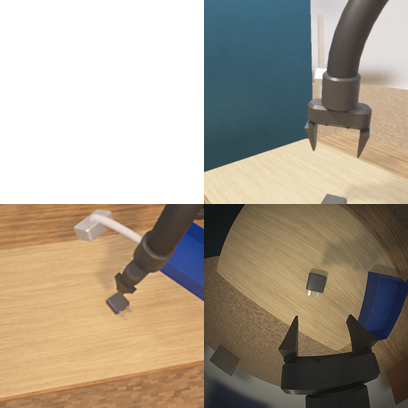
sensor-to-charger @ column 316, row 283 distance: 21.9cm
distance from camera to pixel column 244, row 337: 135.8cm
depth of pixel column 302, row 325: 31.5cm
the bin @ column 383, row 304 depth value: 25.3cm
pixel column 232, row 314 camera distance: 111.3cm
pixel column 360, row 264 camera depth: 20.5cm
